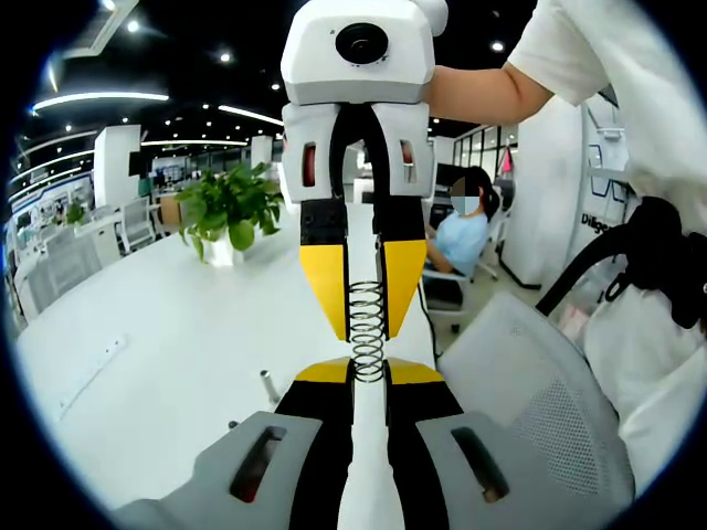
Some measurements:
Q: If you measured from the camera, how much farther would the spot at (255, 110) be than the spot at (549, 175)? Roughly is fine.
A: approx. 256 centimeters
Q: Which is farther away in this picture, the spot at (528, 152) or the spot at (370, 94)?
A: the spot at (528, 152)
Q: Depth to the spot at (243, 303), please. Roughly is fine.
A: approx. 46 centimeters
